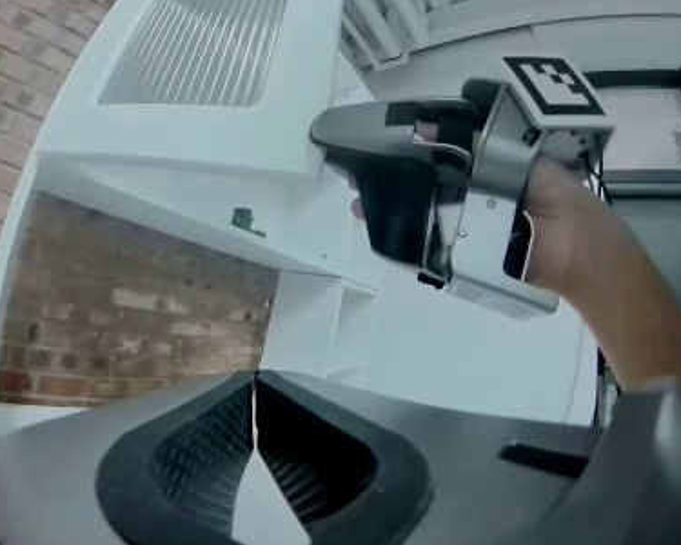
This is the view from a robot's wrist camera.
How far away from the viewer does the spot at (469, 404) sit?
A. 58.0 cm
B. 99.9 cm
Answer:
B. 99.9 cm
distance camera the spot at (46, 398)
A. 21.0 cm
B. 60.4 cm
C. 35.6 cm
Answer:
C. 35.6 cm
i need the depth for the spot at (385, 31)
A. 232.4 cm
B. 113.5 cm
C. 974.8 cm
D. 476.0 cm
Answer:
B. 113.5 cm
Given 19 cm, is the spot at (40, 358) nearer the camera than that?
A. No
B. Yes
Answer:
A. No
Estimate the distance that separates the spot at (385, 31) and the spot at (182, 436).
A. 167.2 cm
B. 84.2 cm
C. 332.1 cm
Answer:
A. 167.2 cm
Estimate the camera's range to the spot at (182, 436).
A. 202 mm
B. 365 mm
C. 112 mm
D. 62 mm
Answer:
D. 62 mm
